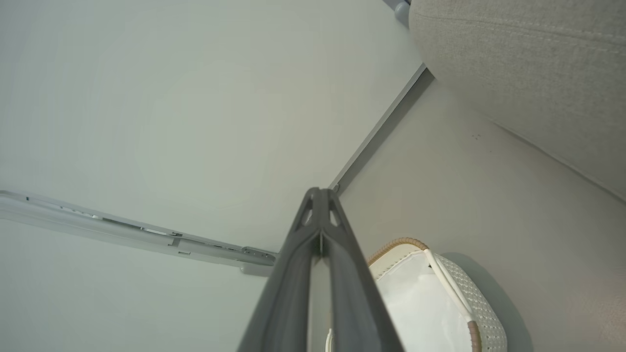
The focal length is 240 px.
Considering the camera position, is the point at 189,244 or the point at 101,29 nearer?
the point at 101,29

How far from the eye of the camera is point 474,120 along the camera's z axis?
557 mm

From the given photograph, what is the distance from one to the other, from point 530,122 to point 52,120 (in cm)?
98.7

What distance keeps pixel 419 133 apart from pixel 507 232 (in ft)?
1.162

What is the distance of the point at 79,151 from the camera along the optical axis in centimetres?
65.6

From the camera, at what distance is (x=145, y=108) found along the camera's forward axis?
0.631 metres

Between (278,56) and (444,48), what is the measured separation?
0.427 m

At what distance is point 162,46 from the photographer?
1.836 feet

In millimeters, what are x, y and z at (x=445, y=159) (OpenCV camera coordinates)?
(329, -38, 591)

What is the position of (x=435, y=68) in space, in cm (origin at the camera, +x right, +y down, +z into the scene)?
(19.7, -17.2, 38.2)

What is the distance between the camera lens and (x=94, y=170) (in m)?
0.698

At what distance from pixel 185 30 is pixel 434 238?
0.752 meters

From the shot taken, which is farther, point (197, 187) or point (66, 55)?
point (197, 187)

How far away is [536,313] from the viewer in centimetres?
35.0

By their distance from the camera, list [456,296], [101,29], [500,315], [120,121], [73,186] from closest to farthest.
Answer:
[456,296] → [500,315] → [101,29] → [120,121] → [73,186]

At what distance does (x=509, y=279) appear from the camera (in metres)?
0.397

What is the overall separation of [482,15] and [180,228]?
0.997 meters

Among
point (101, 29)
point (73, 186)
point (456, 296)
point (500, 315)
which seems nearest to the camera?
point (456, 296)

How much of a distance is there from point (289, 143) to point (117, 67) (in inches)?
18.69

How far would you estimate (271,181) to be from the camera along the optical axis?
0.830m

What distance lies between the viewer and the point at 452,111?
619mm

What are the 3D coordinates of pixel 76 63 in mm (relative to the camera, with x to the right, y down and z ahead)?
(-560, -264, 540)
